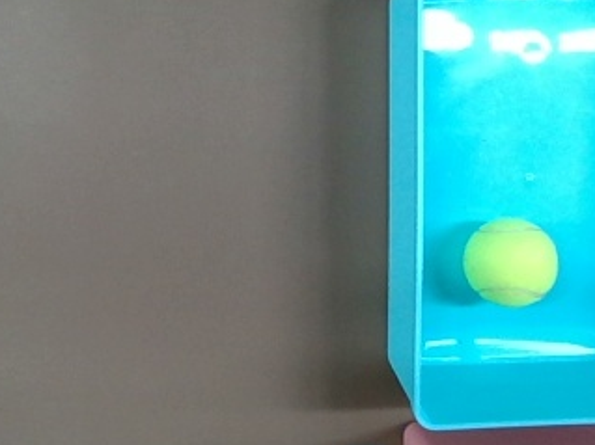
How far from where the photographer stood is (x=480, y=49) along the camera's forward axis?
0.577 meters

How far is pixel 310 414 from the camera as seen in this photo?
23.46 inches

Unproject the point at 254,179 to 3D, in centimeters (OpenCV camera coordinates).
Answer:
(-3.5, -3.3, 56.4)

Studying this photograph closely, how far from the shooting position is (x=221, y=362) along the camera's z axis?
579 mm

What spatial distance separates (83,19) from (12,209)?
15.7 cm

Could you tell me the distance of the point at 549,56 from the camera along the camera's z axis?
586 mm

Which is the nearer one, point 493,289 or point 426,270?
point 493,289

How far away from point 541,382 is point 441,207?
15.0 cm

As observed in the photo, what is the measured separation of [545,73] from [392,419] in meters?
0.299

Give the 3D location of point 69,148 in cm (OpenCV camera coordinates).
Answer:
(-17.6, -5.8, 53.9)

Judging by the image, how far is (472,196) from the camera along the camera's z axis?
592 millimetres

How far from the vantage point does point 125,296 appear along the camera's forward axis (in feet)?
1.838

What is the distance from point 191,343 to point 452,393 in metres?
0.199

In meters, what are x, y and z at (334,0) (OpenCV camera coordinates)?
(0.027, -0.169, 0.555)

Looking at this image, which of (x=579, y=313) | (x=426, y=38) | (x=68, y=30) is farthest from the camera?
(x=579, y=313)

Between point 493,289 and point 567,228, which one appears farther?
point 567,228

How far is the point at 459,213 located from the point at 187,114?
22.7cm

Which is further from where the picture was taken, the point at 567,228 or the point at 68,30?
the point at 567,228

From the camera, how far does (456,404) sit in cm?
53.1

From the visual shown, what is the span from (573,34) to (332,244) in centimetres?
24.5

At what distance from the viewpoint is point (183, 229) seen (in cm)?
56.1

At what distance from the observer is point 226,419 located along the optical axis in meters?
0.586

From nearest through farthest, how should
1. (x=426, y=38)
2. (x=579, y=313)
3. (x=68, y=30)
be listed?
1. (x=68, y=30)
2. (x=426, y=38)
3. (x=579, y=313)
